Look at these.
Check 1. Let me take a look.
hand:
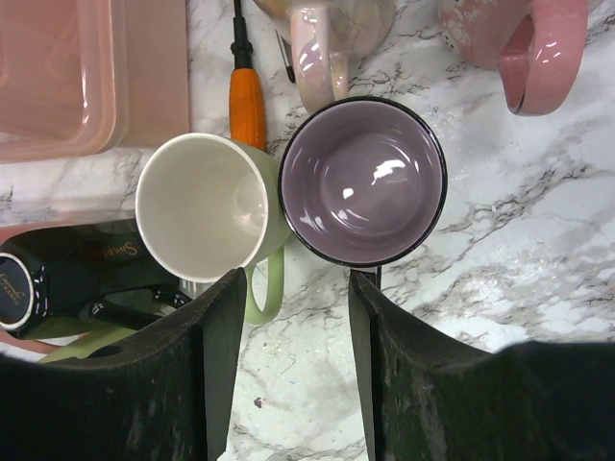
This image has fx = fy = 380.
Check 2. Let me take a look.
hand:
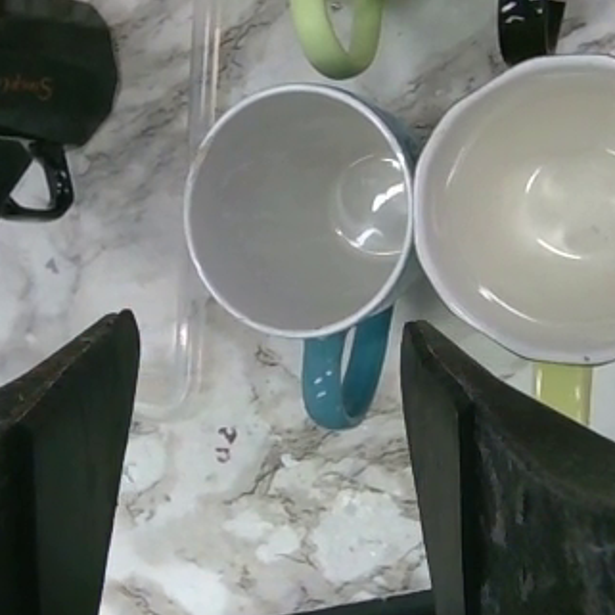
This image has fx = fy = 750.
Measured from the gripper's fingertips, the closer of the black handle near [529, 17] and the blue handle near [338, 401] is the blue handle.
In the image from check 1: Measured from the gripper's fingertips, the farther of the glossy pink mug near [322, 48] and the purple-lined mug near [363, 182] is the purple-lined mug.
